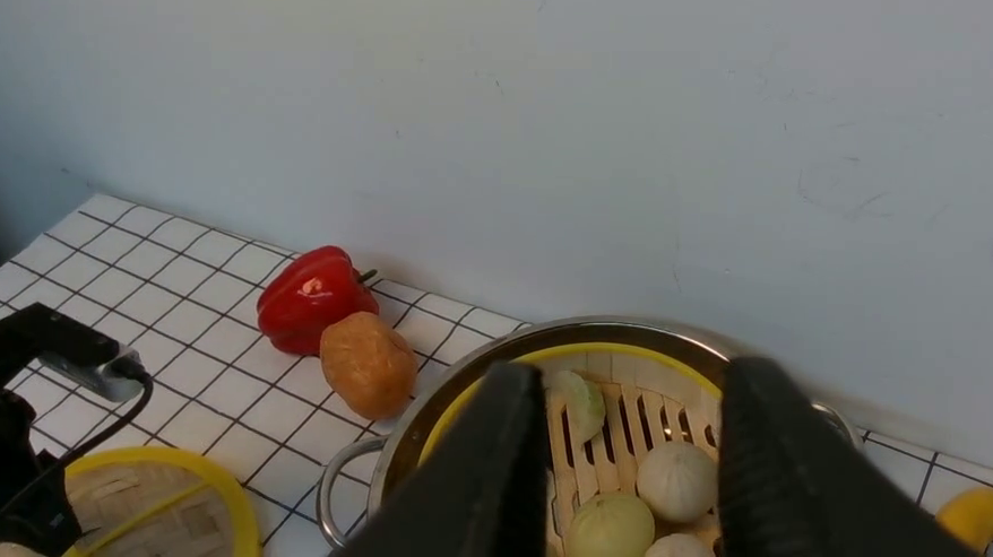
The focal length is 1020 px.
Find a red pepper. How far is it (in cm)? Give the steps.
Location: (319, 293)
Edge pixels: (265, 334), (357, 272)
Size in pixels = √((357 - 265)² + (334 - 272)²) = 111 px
Real size ≈ 8.6 cm
Distance from the camera = focal length · real size / size in pixels = 1020 · 8.6 / 111 = 79.0 cm
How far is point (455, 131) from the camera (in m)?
0.767
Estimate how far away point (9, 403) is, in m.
0.585
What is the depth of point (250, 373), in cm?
85.3
